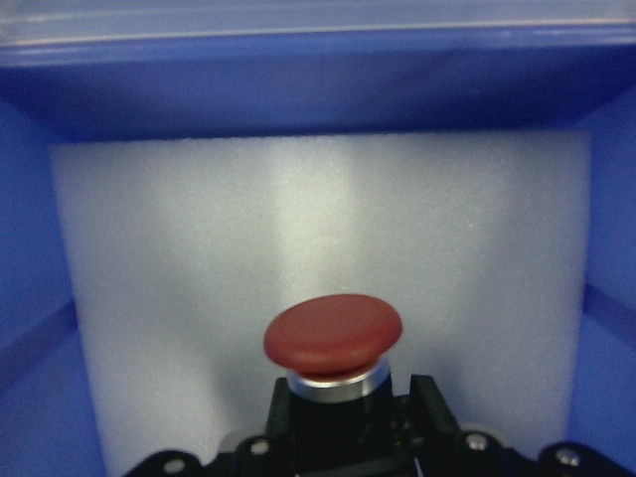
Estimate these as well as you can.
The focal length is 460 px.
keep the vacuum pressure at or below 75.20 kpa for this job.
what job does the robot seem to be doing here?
it's pointed into a container, maybe for picking or placing, but the exact task isn't clear.
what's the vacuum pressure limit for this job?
75.20 kpa
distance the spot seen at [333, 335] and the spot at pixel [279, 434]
~3.0 centimeters.
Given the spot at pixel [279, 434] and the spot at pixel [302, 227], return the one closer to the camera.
The spot at pixel [279, 434].
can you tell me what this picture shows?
a black gripper with a rounded red tip on a silver collar, looking into a blue bin with a plain whitish bottom and no loose items in it.
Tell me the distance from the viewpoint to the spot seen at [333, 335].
~13.1 centimeters.
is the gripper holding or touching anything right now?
nothing that's clear to see
